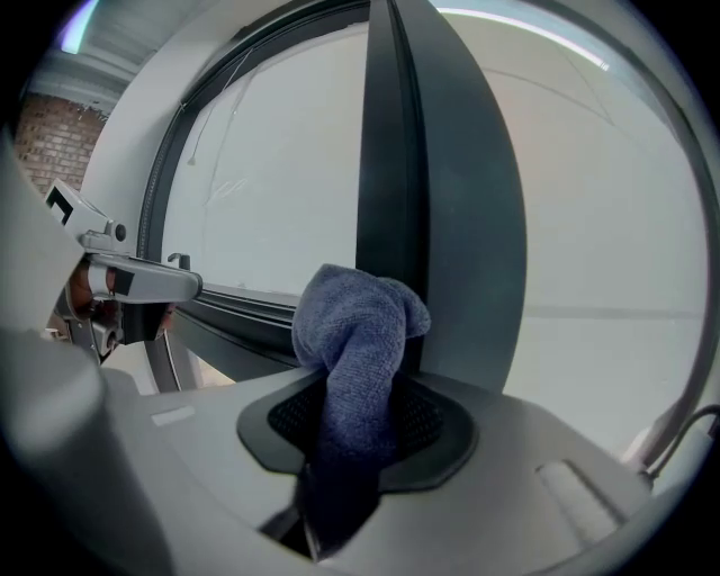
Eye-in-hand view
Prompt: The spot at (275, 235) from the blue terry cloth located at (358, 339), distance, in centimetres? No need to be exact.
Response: Roughly 23 cm

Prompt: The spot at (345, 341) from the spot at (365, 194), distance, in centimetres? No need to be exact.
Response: Roughly 10 cm

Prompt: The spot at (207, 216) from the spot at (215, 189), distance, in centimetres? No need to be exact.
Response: Roughly 6 cm

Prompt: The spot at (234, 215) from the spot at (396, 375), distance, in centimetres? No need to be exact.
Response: Roughly 36 cm

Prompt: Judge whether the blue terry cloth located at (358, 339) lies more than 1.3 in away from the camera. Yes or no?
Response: Yes

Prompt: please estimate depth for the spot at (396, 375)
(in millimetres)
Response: Roughly 78 mm

